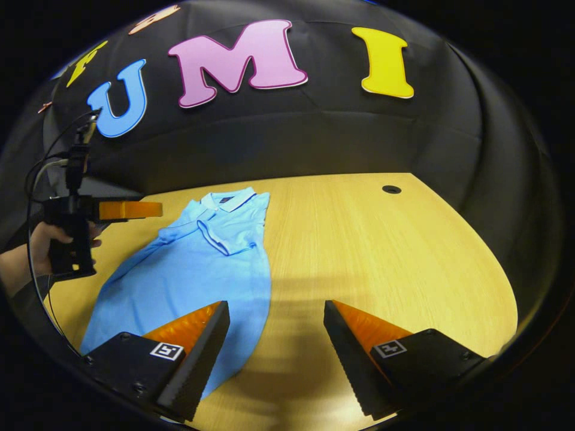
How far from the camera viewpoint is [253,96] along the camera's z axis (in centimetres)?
40.9

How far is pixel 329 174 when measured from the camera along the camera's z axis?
601 millimetres

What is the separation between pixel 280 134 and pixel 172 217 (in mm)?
410

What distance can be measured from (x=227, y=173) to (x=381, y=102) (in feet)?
1.81

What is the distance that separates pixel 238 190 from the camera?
0.58m

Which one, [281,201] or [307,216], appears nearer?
[307,216]

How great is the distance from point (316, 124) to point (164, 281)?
550 millimetres

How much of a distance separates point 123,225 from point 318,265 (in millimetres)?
657

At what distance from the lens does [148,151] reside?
508 millimetres

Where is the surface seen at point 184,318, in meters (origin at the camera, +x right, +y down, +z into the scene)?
(-0.068, 0.079, 0.099)

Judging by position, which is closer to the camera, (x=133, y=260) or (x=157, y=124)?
(x=133, y=260)

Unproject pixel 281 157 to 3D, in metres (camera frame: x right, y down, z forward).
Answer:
(-0.015, -0.200, 0.563)

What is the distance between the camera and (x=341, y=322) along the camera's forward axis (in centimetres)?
10.3

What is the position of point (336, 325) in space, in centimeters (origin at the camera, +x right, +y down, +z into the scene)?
(3.4, 8.2, 10.5)

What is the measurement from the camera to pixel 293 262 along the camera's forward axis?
0.942ft

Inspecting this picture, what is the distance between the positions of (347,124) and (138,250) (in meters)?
0.67

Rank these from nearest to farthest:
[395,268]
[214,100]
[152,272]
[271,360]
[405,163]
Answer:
[271,360] → [395,268] → [152,272] → [214,100] → [405,163]

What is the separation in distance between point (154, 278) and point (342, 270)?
1.071 ft

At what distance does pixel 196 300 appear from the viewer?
0.23m

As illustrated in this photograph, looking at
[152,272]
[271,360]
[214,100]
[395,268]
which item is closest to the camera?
[271,360]

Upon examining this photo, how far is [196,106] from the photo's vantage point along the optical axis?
0.41m

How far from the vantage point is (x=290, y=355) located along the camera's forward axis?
15.5 cm

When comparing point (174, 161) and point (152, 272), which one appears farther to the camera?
point (174, 161)
